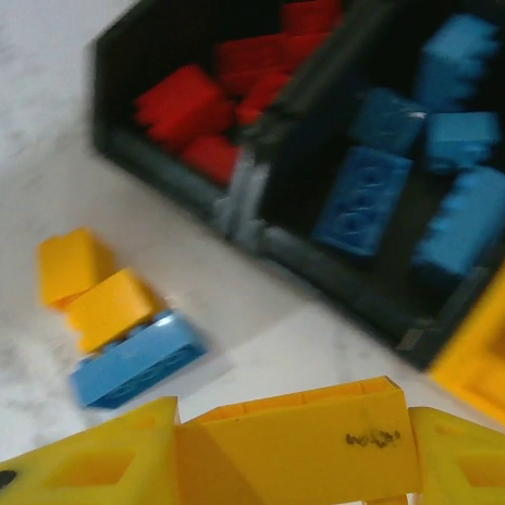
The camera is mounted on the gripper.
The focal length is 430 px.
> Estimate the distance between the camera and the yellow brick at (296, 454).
The distance between the camera and the yellow brick at (296, 454) comes out to 8.4cm.
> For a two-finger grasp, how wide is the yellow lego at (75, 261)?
Side to side, the width of the yellow lego at (75, 261) is about 4.0cm.
